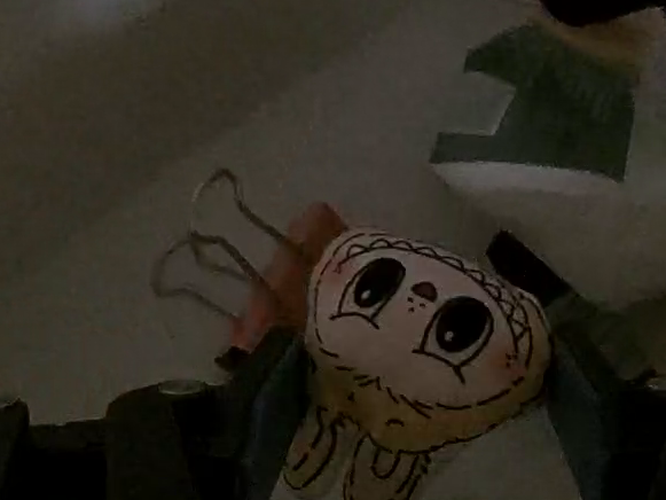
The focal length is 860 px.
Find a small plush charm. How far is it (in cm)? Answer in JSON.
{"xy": [430, 351], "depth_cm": 12.8}
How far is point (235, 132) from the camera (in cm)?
29.5
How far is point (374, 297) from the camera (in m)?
0.13
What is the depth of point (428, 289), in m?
0.13
